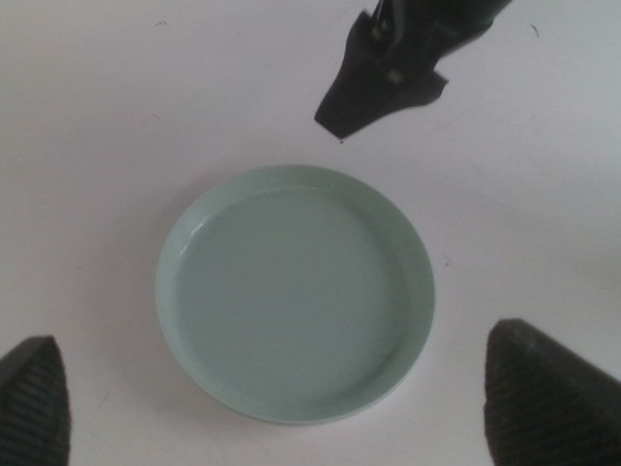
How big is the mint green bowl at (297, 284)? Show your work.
Actual size ≈ 18.6 cm
Opposite edges: (157, 295), (433, 295)
Size in pixels = 433 - 157 = 276 px
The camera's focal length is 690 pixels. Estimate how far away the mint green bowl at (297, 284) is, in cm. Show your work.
Distance = focal length × actual size / size in pixels = 690 × 18.6 / 276 = 46.5 cm
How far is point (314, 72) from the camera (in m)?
0.633
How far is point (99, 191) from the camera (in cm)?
56.2
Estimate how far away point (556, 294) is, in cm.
49.2
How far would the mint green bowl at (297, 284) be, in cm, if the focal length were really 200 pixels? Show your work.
Distance = focal length × actual size / size in pixels = 200 × 18.6 / 276 = 13.5 cm
